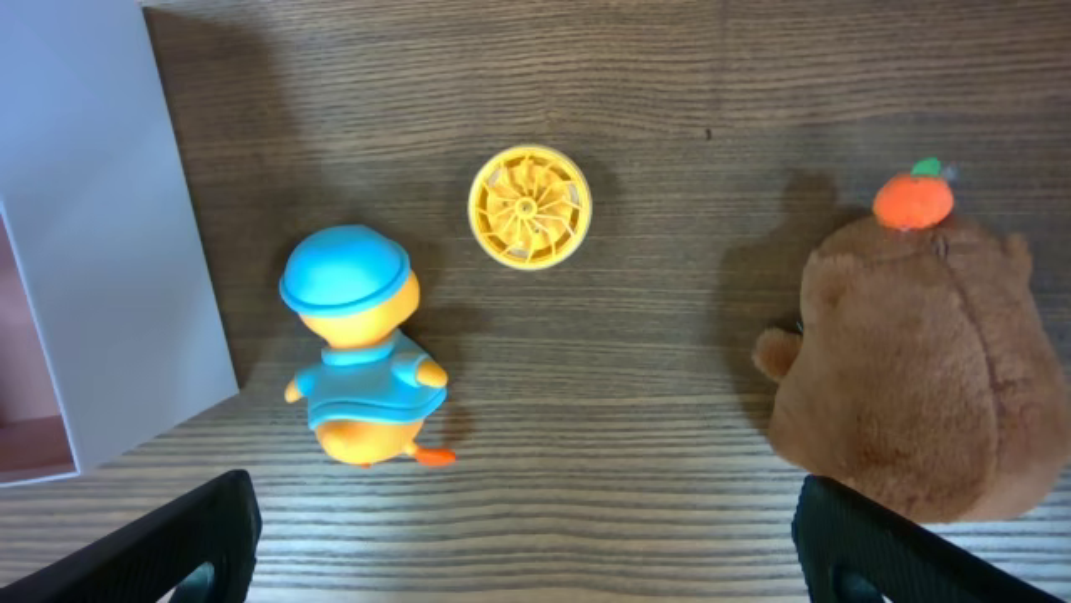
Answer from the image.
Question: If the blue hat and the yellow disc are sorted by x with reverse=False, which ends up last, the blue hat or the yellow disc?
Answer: The yellow disc

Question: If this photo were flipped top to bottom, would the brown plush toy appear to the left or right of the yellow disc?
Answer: Right

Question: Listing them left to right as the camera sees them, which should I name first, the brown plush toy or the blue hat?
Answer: The blue hat

